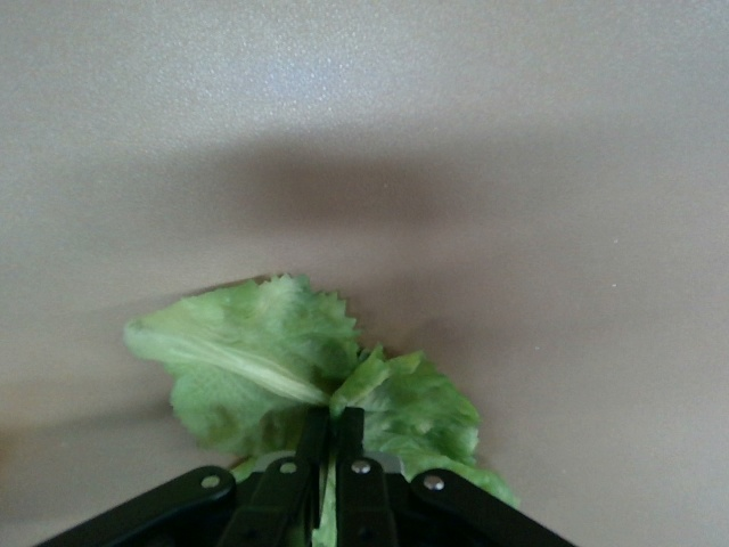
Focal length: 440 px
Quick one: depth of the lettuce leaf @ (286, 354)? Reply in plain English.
The z-distance from the camera to the lettuce leaf @ (286, 354) is 15.1cm.
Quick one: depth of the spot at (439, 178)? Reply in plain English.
The z-distance from the camera to the spot at (439, 178) is 14.4cm.
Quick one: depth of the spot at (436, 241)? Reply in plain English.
The z-distance from the camera to the spot at (436, 241) is 15.1cm.
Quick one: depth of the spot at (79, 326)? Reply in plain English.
The z-distance from the camera to the spot at (79, 326) is 15.1cm.
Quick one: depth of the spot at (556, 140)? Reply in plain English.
The z-distance from the camera to the spot at (556, 140) is 14.3cm.
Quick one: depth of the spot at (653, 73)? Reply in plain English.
The z-distance from the camera to the spot at (653, 73) is 13.8cm.
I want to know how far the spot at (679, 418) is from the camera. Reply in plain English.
The distance from the camera to the spot at (679, 418) comes out to 18.3cm.
